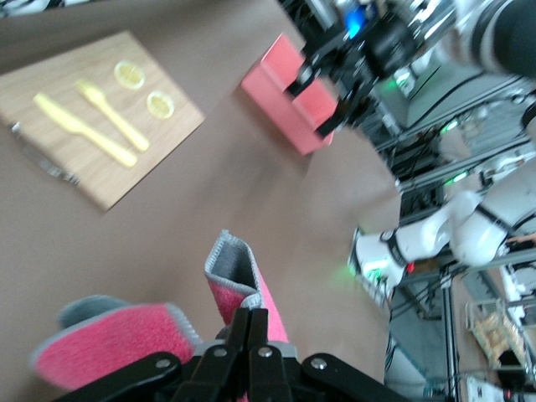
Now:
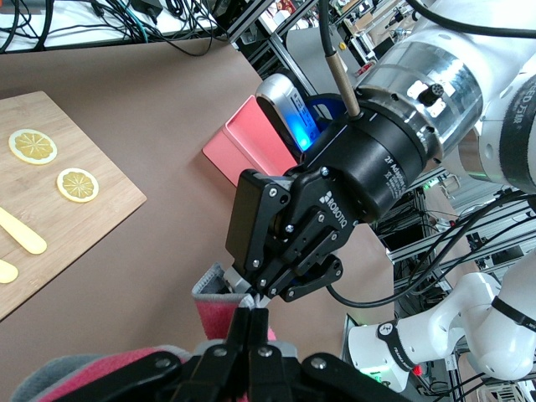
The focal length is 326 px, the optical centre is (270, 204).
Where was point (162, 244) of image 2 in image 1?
[217, 154]
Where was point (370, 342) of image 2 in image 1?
[374, 246]
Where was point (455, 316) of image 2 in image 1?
[443, 223]
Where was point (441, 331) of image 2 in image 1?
[431, 235]
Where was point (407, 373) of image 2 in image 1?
[402, 269]
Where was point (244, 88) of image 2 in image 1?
[274, 27]
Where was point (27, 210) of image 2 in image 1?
[133, 121]
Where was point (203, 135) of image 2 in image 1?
[241, 70]
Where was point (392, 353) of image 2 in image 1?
[390, 253]
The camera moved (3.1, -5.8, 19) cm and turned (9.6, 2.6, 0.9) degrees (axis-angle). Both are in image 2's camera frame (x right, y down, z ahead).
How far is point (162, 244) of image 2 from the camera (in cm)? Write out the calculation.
Same point in image 1: (217, 154)
Lens distortion: small
Without the rotation = (217, 154) rotated by (-9.6, -2.6, -0.9) degrees = (202, 210)
Disparity in x = 202 - 162 = 40 px
Pixels from centre = 202 - 270 = -68 px
Depth = (focal length × move right - pixels from centre × move ahead) / disparity = (326 × 3.1 - (-68) × 19) / 40 = (1010.6 - (-1292)) / 40 = 2302.6 / 40 = 57.6 cm
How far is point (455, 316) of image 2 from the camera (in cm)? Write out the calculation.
Same point in image 1: (443, 223)
Lens distortion: small
Without the rotation = (443, 223) rotated by (-9.6, -2.6, -0.9) degrees = (429, 275)
Disparity in y = 275 - 316 = -41 px
Pixels from centre = 275 - 204 = 71 px
Depth = (focal length × move down - pixels from centre × move ahead) / disparity = (326 × (-5.8) - 71 × 19) / (-41) = (-1890.8 - 1349) / (-41) = -3239.8 / (-41) = 79.0 cm
